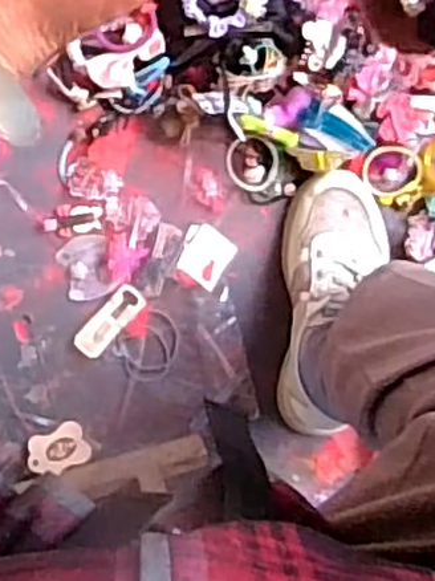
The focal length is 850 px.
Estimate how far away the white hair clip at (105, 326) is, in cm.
79.4
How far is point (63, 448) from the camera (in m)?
0.795
